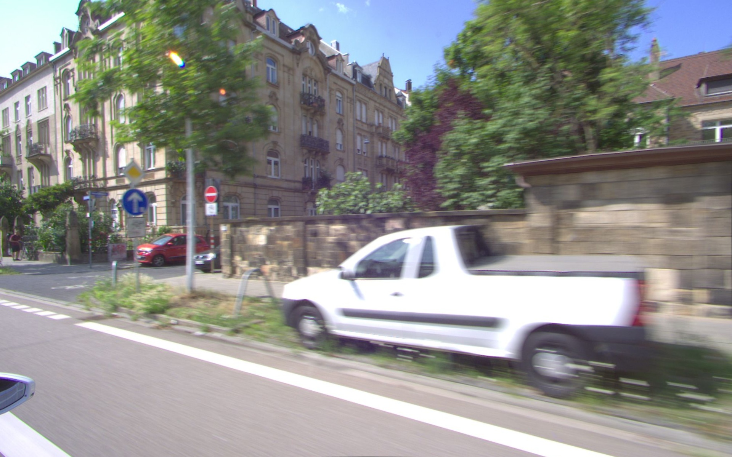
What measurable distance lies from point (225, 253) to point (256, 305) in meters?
5.23

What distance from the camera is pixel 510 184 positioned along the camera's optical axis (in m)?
9.14

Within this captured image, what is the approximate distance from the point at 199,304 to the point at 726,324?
8.66 meters

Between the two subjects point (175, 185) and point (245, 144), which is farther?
point (175, 185)

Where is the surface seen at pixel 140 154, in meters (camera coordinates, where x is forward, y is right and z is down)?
(26.06, -15.76, -5.39)

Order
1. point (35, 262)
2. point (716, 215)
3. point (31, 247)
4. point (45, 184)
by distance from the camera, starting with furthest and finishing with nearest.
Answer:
point (45, 184)
point (31, 247)
point (35, 262)
point (716, 215)

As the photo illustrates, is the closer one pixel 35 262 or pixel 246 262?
pixel 246 262

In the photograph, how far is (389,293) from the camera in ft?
13.8

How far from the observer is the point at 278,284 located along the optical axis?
10278mm

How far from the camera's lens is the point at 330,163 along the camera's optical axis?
3624 cm

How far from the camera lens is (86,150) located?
3047 centimetres

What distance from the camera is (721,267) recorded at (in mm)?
5762

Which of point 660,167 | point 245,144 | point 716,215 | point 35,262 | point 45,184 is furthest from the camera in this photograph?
point 45,184

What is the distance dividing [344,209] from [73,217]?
14647mm

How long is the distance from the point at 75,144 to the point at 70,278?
25504 mm

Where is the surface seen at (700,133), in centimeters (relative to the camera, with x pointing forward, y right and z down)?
(2541, 2264, -669)

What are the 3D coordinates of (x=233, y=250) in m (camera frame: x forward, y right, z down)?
(11.99, -4.27, 0.46)

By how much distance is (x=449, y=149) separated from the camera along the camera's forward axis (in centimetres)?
1019

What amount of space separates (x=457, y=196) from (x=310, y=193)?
926 inches

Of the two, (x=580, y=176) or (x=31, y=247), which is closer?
(x=580, y=176)

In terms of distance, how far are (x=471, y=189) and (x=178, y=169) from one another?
67.5ft

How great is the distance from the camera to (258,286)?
33.0ft

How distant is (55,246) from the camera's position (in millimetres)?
20501
